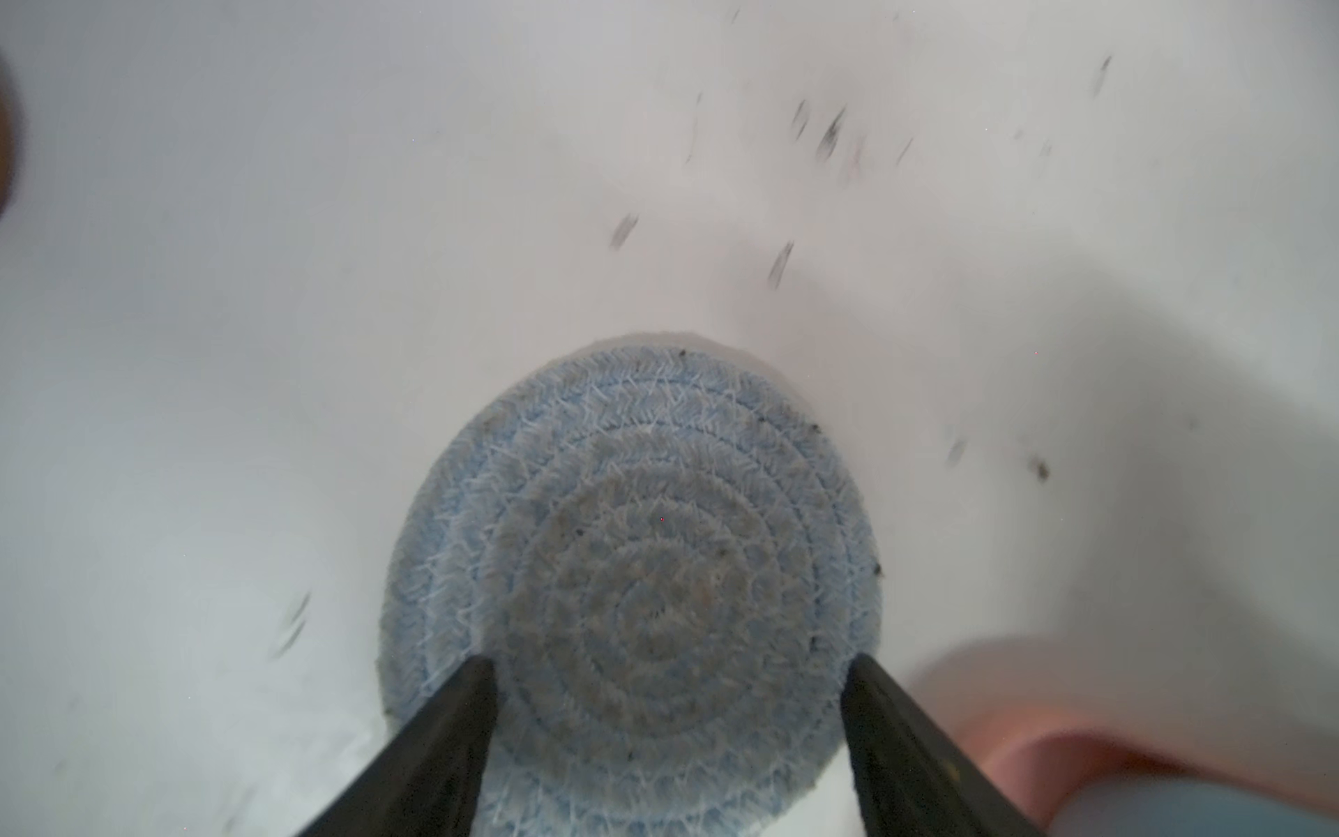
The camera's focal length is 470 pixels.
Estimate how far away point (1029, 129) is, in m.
0.13
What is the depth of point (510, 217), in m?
0.11
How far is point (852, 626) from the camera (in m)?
0.10
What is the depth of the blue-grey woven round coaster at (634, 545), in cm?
9.9
